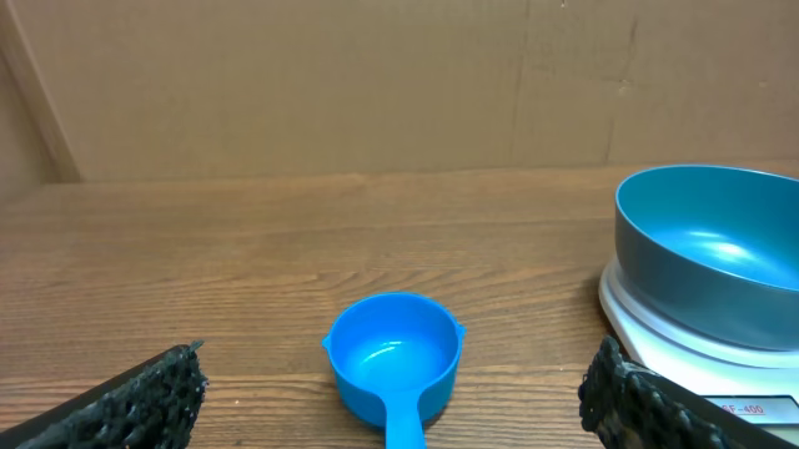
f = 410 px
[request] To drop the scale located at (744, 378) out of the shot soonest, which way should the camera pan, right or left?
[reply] left
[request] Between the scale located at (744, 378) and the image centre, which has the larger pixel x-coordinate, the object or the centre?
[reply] the object
